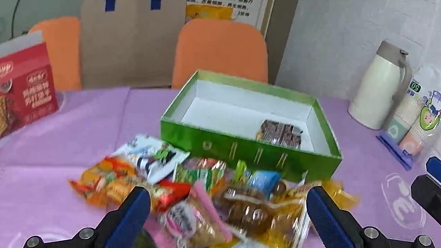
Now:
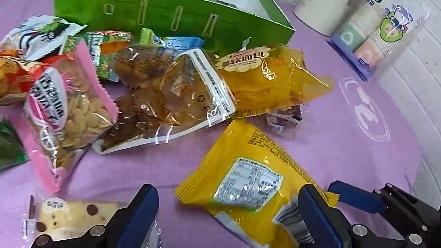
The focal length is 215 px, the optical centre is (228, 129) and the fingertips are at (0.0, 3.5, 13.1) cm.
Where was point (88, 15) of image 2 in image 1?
[189, 144]
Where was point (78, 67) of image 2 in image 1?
[200, 203]
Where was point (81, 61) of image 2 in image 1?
[202, 200]
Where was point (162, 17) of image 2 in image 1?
[247, 154]
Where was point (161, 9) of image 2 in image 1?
[246, 150]
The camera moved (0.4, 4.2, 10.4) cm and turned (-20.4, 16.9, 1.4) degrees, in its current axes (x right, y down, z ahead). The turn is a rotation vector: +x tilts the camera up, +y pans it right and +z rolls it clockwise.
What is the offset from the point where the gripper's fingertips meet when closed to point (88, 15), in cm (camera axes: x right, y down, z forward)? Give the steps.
In image 1: (189, 144)
Lens distortion: too large to triangulate
Estimated depth ≈ 16.8 cm
Right of the camera ≈ -14.8 cm
Down from the camera ≈ -12.0 cm
From the fingertips = (right, down, depth) − fingertips = (-14.8, -12.0, 16.8) − (0.0, 3.5, 13.1) = (-14.8, -15.5, 3.7) cm
Would closing now pinch that exact spot? no
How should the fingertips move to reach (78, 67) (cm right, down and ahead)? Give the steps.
In image 1: (200, 203)
Lens distortion: too large to triangulate
Estimated depth ≈ 11.1 cm
Right of the camera ≈ -9.8 cm
Down from the camera ≈ -4.0 cm
From the fingertips = (right, down, depth) − fingertips = (-9.8, -4.0, 11.1) − (0.0, 3.5, 13.1) = (-9.8, -7.5, -2.0) cm
Would closing now pinch that exact spot? no
